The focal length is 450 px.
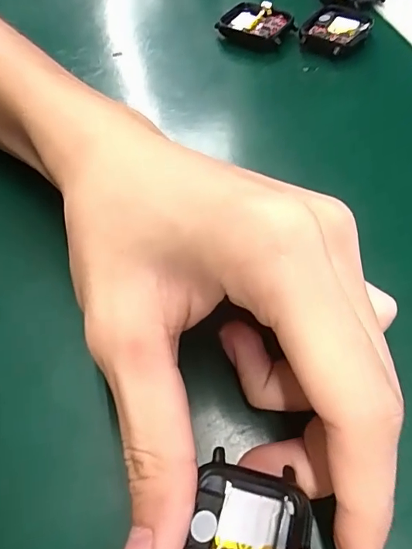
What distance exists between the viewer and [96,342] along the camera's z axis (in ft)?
0.417

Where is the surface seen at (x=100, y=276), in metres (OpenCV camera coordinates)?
(-0.031, 0.000, 0.133)

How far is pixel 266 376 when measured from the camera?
150 millimetres

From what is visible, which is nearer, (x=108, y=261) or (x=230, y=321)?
(x=108, y=261)

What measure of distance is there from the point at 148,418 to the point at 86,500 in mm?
48

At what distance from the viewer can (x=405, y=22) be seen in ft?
1.013

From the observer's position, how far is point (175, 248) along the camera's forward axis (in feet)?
0.406

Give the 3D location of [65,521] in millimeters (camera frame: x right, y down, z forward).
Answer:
(-43, 76, 144)

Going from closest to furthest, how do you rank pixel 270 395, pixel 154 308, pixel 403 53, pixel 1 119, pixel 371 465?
pixel 371 465, pixel 154 308, pixel 270 395, pixel 1 119, pixel 403 53

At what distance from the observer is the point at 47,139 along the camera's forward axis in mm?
163

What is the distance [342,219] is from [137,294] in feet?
0.203

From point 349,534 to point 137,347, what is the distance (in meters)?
0.070

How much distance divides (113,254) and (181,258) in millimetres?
22

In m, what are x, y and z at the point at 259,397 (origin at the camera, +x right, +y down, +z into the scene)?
(0.018, 0.040, 0.150)

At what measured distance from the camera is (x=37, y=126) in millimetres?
166

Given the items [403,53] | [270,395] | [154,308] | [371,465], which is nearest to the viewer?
[371,465]

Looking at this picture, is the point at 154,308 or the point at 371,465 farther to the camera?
the point at 154,308

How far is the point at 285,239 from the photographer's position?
0.345 feet

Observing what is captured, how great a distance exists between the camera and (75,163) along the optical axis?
15.6cm

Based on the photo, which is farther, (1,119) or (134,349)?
(1,119)

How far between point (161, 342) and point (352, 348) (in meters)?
0.051

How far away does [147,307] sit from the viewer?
0.417ft
